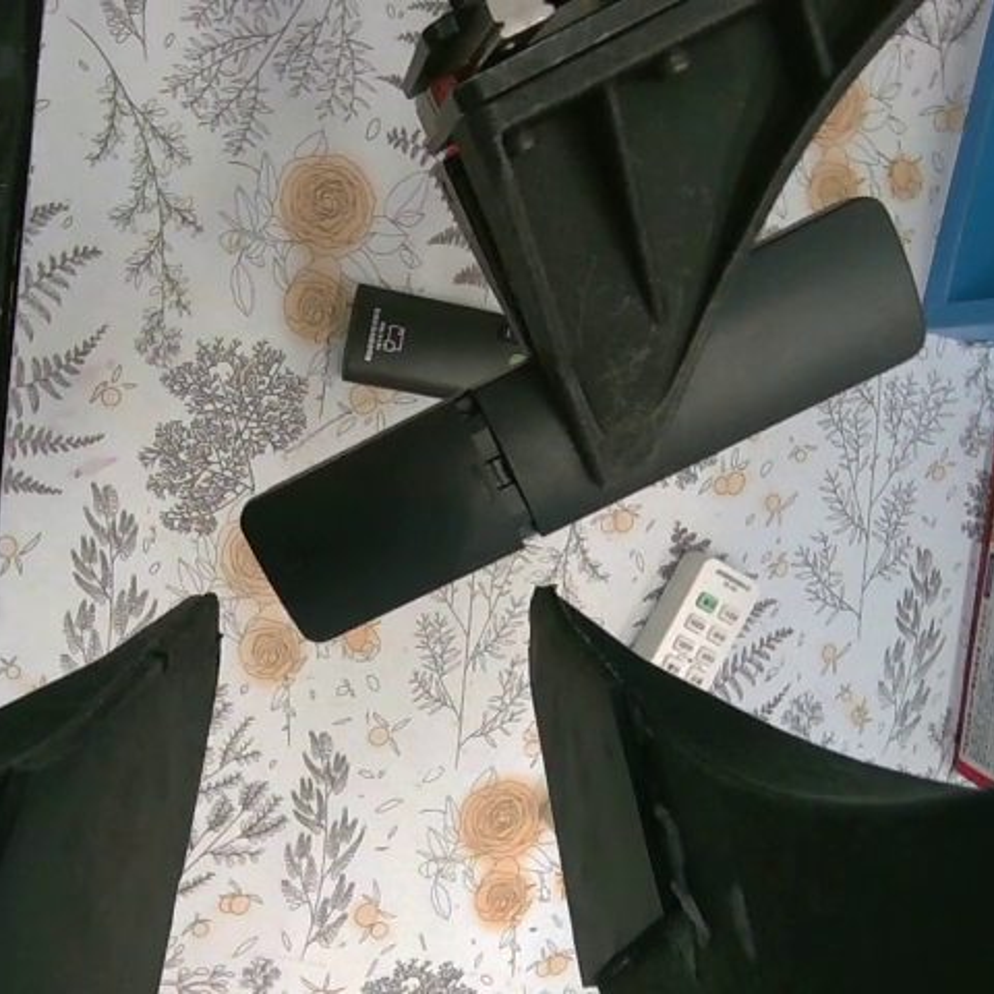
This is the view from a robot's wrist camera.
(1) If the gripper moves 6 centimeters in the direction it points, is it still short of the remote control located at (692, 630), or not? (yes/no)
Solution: Yes
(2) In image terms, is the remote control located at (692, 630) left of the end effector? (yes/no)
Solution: No
